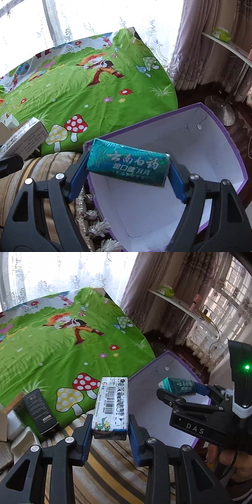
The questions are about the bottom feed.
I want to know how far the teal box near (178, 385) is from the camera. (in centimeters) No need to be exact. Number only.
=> 16
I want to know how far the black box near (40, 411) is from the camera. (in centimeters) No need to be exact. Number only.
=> 18
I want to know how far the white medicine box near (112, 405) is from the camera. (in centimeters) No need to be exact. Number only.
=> 12
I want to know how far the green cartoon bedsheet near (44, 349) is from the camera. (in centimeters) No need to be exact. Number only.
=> 30
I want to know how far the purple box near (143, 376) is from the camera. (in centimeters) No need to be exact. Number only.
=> 34
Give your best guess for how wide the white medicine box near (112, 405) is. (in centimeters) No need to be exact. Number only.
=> 3
